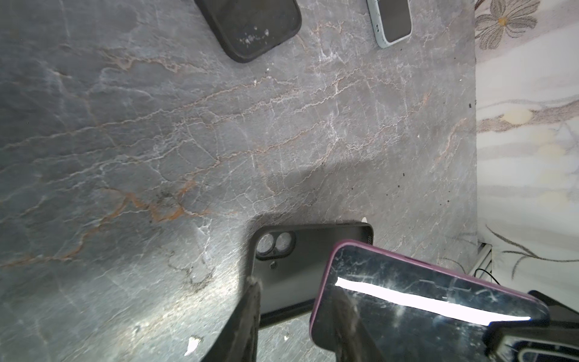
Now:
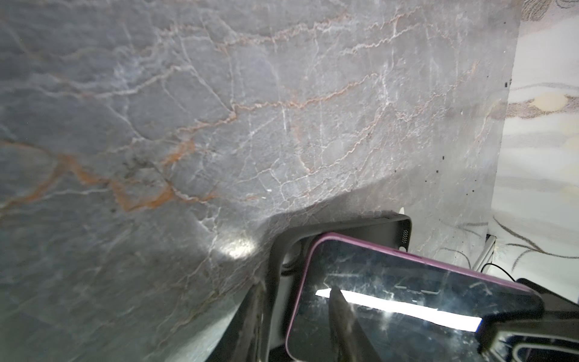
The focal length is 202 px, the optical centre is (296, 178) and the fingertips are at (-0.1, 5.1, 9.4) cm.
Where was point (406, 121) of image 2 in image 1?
[357, 150]
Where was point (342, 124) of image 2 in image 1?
[298, 159]
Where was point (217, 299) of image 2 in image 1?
[211, 280]
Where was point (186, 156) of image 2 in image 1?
[190, 188]
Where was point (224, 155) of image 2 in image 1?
[213, 186]
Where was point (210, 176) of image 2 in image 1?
[205, 200]
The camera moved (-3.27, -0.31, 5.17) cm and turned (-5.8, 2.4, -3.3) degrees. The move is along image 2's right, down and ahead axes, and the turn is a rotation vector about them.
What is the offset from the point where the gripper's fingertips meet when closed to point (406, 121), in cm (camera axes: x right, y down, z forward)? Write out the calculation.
Match in image 1: (357, 150)
Lens distortion: small
Without the rotation = (357, 150) rotated by (5.8, -2.4, 3.3) degrees = (351, 133)
Disparity in x = 351 - 406 = -55 px
Pixels from centre = 351 - 296 = 55 px
Depth = (focal length * move right - pixels from centre * move ahead) / disparity = (202 * (-3.27) - 55 * 5.17) / (-55) = (-660.54 - 284.35) / (-55) = -944.89 / (-55) = 17.2 cm
Right of the camera ≈ 9.4 cm
Down from the camera ≈ -4.5 cm
From the fingertips = (right, down, depth) - fingertips = (9.4, -4.5, 17.2) - (-0.1, 5.1, 9.4) = (9.5, -9.6, 7.8) cm
Between the fingers? no
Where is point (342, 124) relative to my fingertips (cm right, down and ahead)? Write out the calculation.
Match in image 1: (298, 159)
Lens distortion: small
Without the rotation = (298, 159) rotated by (5.8, -2.4, 3.3) degrees = (291, 138)
Disparity in x = 291 - 342 = -51 px
Pixels from centre = 291 - 296 = -5 px
Depth = (focal length * move right - pixels from centre * move ahead) / disparity = (202 * (-3.27) - (-5) * 5.17) / (-51) = (-660.54 - (-25.85)) / (-51) = -634.69 / (-51) = 12.4 cm
Right of the camera ≈ 2.9 cm
Down from the camera ≈ -3.1 cm
From the fingertips = (right, down, depth) - fingertips = (2.9, -3.1, 12.4) - (-0.1, 5.1, 9.4) = (3.0, -8.2, 3.0) cm
Between the fingers? no
